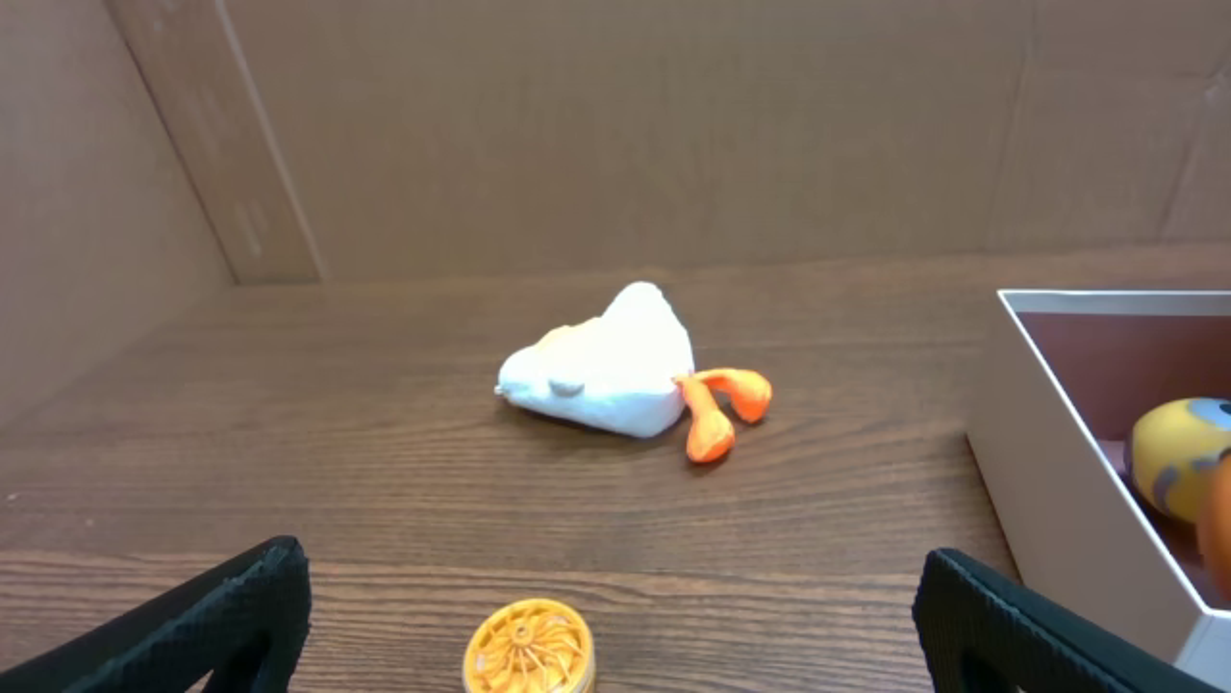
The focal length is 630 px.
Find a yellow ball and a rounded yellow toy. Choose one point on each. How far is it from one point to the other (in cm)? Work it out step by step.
Yellow ball: at (1181, 434), depth ≈ 27.2 cm
Rounded yellow toy: at (531, 643), depth ≈ 24.8 cm
Gap in the image plane ≈ 29.4 cm
Depth gap = 27.2 - 24.8 = 2.4 cm
Distance = √(gap in the image plane² + depth gap²) = √(29.4² + 2.4²) = 29.5 cm
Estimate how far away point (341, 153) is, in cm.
59.9
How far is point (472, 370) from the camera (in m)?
0.485
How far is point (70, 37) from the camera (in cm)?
53.0
